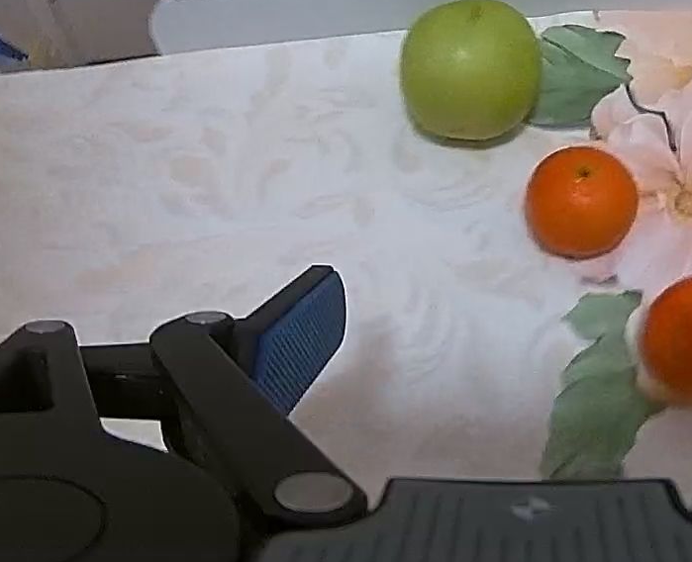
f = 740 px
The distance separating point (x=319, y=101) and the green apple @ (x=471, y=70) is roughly 8.1 cm.
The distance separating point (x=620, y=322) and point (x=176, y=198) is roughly 17.4 cm.
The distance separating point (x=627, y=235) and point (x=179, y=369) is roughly 19.0 cm.
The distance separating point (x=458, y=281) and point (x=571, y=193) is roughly 4.9 cm.
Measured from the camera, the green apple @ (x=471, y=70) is 24.1 cm away.
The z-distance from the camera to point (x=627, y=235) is 23.8 cm.
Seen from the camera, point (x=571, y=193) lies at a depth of 22.2 cm.
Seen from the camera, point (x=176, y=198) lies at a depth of 29.1 cm.
